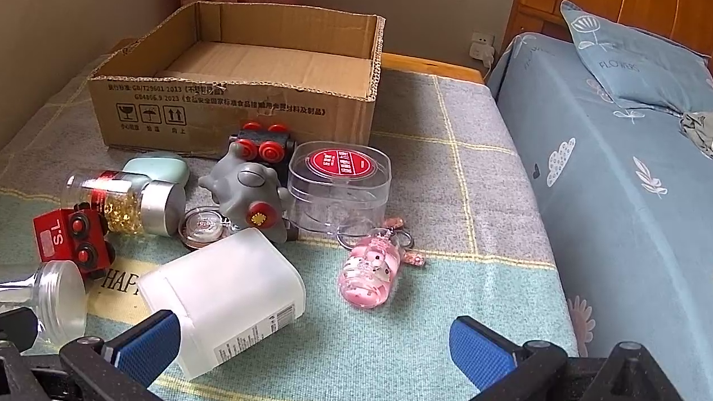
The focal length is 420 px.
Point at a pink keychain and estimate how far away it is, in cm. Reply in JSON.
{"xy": [373, 273], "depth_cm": 25.6}
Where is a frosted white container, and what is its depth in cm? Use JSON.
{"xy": [224, 295], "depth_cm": 22.1}
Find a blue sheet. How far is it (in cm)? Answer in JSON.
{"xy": [640, 200], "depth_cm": 55.2}
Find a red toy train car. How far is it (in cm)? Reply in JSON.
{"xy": [72, 239], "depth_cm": 25.0}
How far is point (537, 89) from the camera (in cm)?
95.8
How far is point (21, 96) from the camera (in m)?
0.406
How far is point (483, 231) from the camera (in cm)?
32.4
